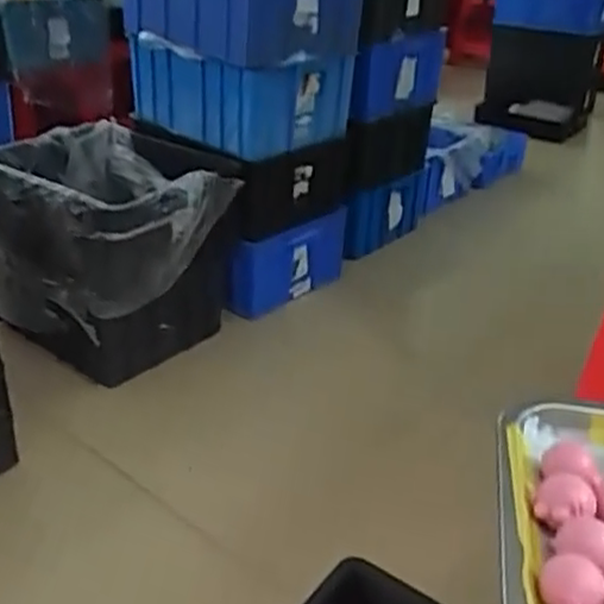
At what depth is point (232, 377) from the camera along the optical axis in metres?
2.105

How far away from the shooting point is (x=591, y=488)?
413mm

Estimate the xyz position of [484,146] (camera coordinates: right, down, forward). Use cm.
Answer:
(65.1, -55.4, 270.5)

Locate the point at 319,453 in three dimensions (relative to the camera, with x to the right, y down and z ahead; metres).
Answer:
(0.045, 0.402, 2.035)

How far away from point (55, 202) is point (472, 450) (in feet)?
3.781

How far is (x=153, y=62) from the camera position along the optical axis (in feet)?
5.930

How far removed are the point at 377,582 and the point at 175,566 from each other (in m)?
0.486

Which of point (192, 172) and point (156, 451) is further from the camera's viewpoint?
point (156, 451)

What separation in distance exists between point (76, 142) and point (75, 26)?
0.849 m

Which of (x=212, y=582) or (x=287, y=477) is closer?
(x=212, y=582)

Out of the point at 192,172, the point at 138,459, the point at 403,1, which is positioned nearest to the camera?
the point at 192,172

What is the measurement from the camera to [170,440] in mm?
2122

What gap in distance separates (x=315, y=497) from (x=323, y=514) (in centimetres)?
4.7

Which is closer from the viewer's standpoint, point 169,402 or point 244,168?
point 244,168

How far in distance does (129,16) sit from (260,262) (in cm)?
68.3

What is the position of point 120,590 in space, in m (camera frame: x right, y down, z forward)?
(-0.323, 0.513, 1.367)

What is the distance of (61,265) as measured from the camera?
1.598 meters

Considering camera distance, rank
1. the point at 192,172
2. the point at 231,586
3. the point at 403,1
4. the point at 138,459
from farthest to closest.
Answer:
1. the point at 138,459
2. the point at 403,1
3. the point at 192,172
4. the point at 231,586

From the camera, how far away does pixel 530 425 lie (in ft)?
1.540

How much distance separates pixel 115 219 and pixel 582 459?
124.2 cm

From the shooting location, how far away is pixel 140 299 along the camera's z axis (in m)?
1.620

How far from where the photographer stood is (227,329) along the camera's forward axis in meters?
2.087

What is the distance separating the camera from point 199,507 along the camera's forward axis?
2073mm
